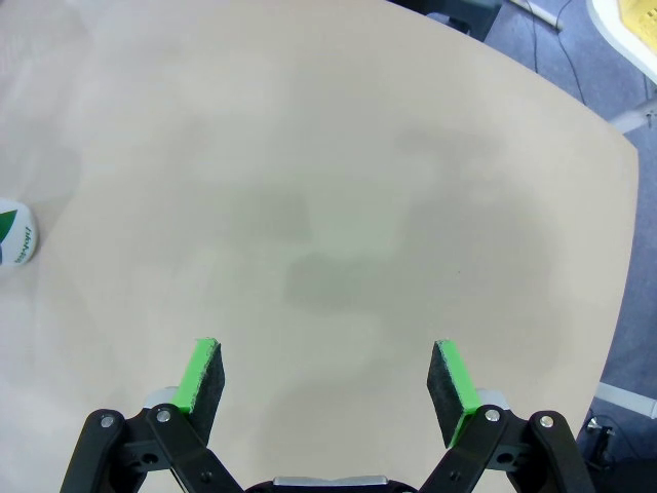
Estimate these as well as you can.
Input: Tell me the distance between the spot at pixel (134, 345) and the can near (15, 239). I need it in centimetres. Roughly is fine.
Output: 13 centimetres
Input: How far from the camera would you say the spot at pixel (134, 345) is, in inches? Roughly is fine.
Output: 9 inches
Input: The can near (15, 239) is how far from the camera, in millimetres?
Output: 213 millimetres
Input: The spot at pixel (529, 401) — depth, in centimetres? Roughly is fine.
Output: 26 centimetres
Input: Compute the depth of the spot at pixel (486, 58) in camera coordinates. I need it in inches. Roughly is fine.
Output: 11 inches
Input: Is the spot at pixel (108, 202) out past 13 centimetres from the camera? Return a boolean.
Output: true
